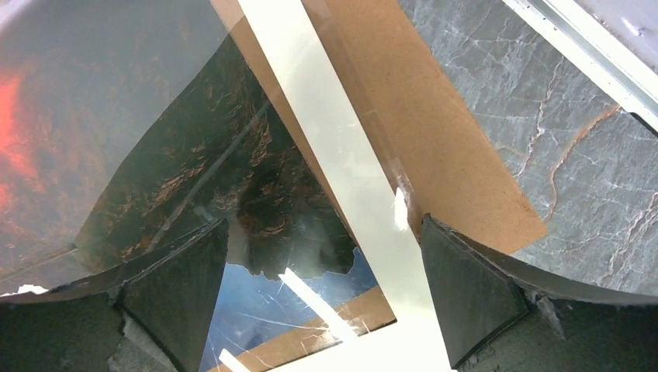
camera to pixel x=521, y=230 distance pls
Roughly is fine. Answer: 15 cm
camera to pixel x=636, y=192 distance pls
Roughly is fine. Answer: 14 cm
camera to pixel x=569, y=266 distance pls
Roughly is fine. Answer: 15 cm
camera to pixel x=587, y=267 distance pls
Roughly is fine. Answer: 15 cm
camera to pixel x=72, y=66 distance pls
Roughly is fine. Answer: 17 cm
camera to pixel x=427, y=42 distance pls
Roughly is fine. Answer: 14 cm
